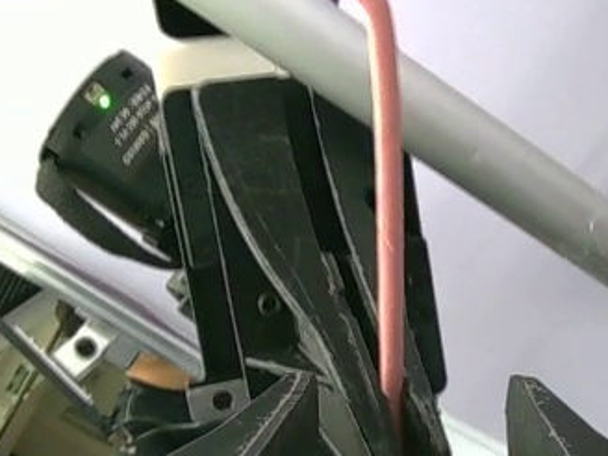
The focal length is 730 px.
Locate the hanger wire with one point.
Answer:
(384,141)

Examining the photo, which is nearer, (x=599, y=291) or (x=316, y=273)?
(x=316, y=273)

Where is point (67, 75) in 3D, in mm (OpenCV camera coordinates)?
(-229, -148, 783)

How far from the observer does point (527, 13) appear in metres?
0.676

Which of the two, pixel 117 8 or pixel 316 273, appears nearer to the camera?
pixel 316 273

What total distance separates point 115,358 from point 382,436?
30.03 inches

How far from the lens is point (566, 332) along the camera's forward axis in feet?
2.486

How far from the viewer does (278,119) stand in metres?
0.201

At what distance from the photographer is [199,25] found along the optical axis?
0.214 meters

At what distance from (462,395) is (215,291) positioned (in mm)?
642

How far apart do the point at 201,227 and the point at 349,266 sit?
5.3 centimetres

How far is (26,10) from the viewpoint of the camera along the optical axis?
2.535 ft

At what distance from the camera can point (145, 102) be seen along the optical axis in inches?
11.20

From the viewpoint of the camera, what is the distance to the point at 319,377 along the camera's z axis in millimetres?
175

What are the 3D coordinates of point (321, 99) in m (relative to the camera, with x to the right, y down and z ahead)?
(0.005, -0.034, 0.201)

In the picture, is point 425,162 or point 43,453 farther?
point 43,453

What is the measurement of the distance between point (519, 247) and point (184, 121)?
1.932 ft

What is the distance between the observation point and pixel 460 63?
27.63 inches
